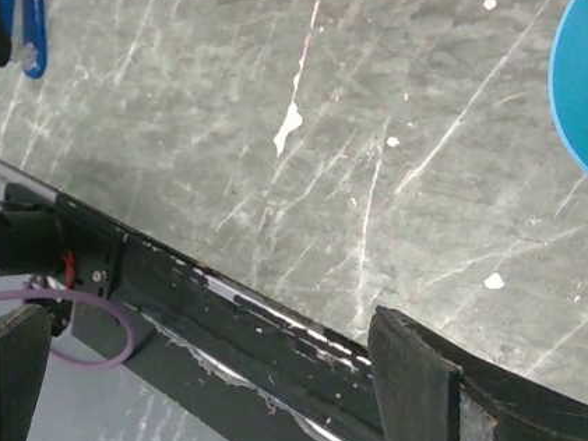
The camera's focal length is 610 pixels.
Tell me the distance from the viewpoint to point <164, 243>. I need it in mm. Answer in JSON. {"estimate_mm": 511}
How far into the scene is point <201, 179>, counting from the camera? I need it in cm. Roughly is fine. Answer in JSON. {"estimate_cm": 49}
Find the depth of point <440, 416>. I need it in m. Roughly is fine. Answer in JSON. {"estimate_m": 0.10}
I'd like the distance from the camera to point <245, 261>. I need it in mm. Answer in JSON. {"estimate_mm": 462}
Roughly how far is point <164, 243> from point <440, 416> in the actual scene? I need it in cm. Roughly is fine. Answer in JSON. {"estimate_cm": 43}
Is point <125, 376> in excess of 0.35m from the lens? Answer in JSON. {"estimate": true}
